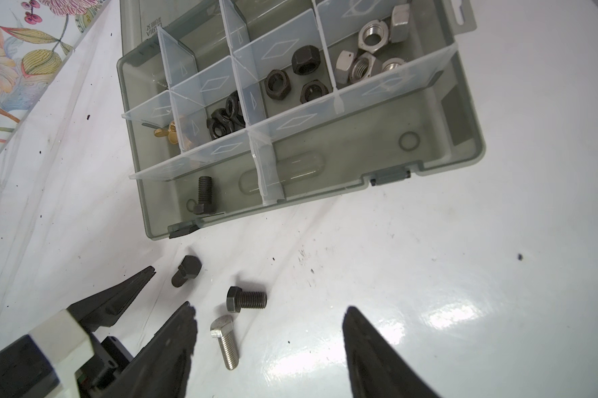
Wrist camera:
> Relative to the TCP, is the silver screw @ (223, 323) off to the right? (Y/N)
N
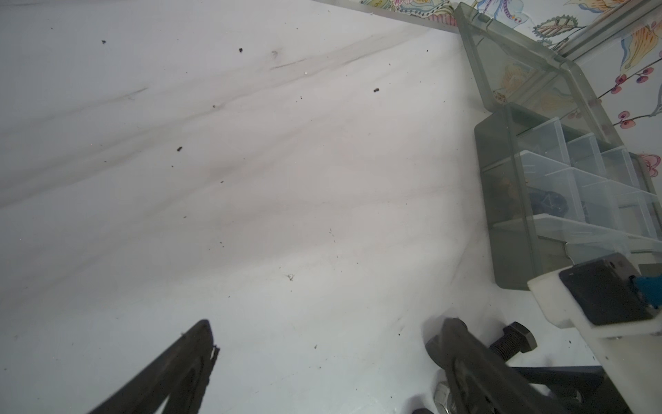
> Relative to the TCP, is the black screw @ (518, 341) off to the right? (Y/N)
Y
